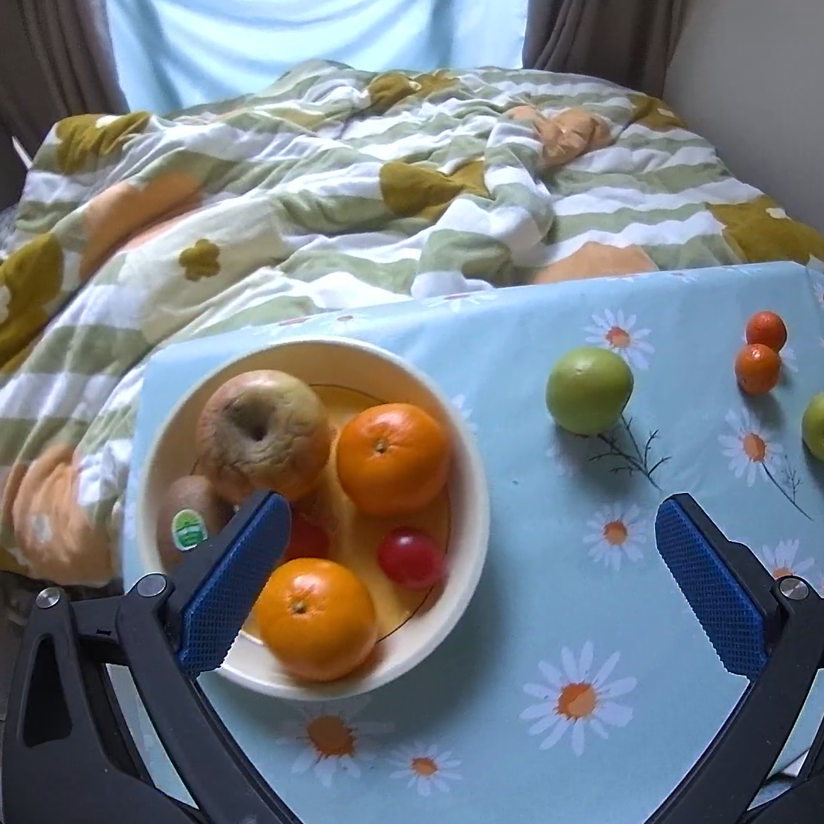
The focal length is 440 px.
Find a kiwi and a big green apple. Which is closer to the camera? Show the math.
Kiwi: pixel (184, 519), depth ≈ 17.6 cm
Big green apple: pixel (589, 391), depth ≈ 23.0 cm
Comparison: 17.6 < 23.0
Answer: kiwi
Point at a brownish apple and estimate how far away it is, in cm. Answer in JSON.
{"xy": [263, 431], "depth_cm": 18.9}
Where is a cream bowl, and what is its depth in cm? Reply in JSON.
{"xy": [465, 502], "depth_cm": 21.2}
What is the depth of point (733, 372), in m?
0.297
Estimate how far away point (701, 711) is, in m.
0.169
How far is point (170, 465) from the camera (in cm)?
20.9
